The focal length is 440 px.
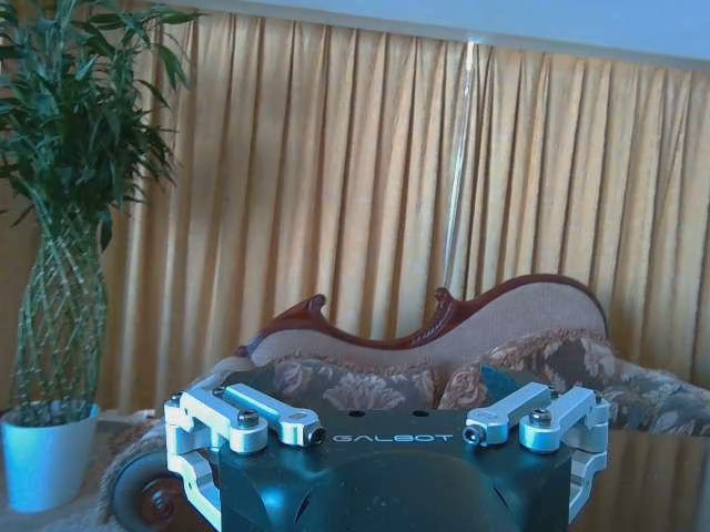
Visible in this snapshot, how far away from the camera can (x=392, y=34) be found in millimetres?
2448

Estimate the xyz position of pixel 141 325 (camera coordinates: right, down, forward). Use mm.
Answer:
(-1193, 298, 2415)

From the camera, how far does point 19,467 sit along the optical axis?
165.2 centimetres

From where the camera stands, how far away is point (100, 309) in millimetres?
1784

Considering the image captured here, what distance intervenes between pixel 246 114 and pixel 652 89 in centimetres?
240.0

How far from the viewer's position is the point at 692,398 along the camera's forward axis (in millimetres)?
1336

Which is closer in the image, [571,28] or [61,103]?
[61,103]

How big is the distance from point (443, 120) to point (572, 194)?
90.0 cm

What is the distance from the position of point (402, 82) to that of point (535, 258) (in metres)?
1.288

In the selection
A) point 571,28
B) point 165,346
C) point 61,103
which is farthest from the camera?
point 165,346

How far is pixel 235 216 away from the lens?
2.451 meters

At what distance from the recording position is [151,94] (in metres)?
2.352

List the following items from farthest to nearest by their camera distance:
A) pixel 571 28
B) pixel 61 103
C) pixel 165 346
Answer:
pixel 165 346, pixel 571 28, pixel 61 103

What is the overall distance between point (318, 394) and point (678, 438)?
3.724 ft

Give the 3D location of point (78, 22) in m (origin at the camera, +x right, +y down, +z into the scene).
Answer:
(-1.108, -0.994, 1.729)

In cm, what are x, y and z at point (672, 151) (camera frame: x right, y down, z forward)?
(190.9, -72.7, 261.2)

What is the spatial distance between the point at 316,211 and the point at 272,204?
0.252 metres

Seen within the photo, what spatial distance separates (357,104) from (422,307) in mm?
1205

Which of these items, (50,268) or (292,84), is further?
(292,84)

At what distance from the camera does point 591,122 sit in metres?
2.572

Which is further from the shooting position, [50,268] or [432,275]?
[432,275]

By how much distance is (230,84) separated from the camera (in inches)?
94.63

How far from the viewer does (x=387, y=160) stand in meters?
2.480
